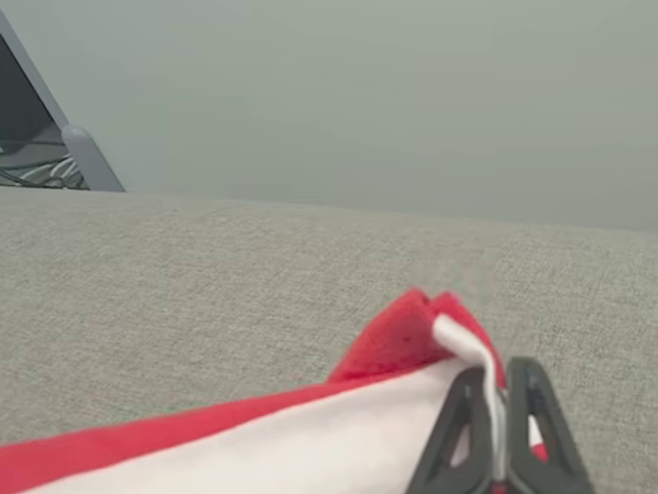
how far is the surface at column 513, row 255 from the surface at column 276, row 227 in real life
(in meters) Leave out the unit.

0.112

how far is the surface at column 50, row 400 from the surface at column 106, row 317 in real life
(in meters) Leave out the unit.

0.043

how far is the surface at column 59, row 333 from the surface at column 301, row 324 in real life
(in meters) Leave out the unit.

0.097

